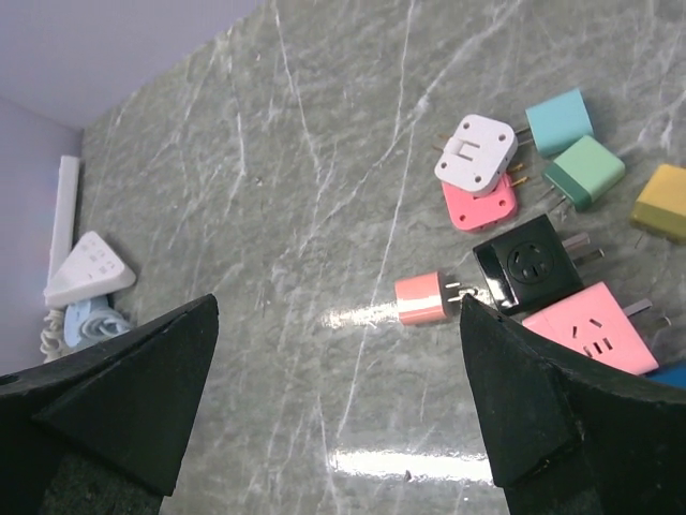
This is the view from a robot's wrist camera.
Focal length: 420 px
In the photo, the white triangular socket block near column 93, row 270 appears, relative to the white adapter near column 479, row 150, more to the left.
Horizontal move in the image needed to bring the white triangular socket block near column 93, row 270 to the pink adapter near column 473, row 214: right.
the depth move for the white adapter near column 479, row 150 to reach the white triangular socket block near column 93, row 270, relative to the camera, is farther
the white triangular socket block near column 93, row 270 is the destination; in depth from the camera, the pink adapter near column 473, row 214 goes farther
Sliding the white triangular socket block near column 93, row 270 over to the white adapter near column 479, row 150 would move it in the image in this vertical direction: up.
